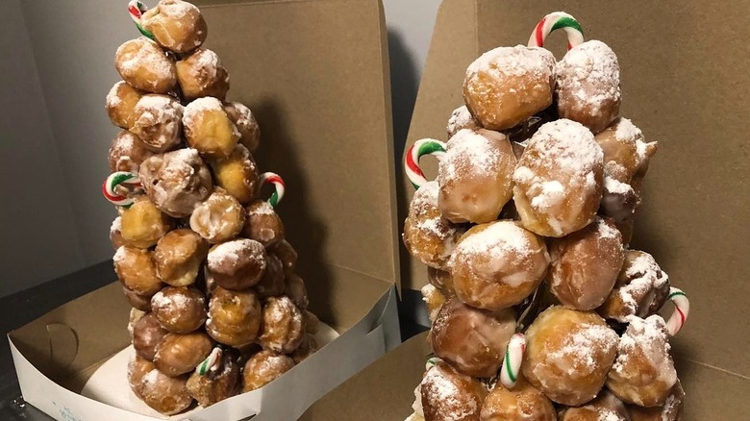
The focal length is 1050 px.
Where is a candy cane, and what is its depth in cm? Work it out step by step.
Pixel: (557, 24)
Edge pixels: (532, 33), (581, 28)
Size in pixels = sqrt((581 - 532)^2 + (33 - 28)^2) = 49 px
Real size ≈ 1.9 cm
Depth = focal length * real size / size in pixels = 1050 * 1.9 / 49 = 40.7 cm
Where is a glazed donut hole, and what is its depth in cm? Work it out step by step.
Pixel: (559, 179)
Edge pixels: (547, 235), (570, 120)
Size in pixels = sqrt((570 - 547)^2 + (235 - 120)^2) = 117 px
Real size ≈ 4.0 cm
Depth = focal length * real size / size in pixels = 1050 * 4.0 / 117 = 35.9 cm
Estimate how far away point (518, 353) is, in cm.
36.6
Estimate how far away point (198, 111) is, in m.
0.506
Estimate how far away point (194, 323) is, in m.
0.522
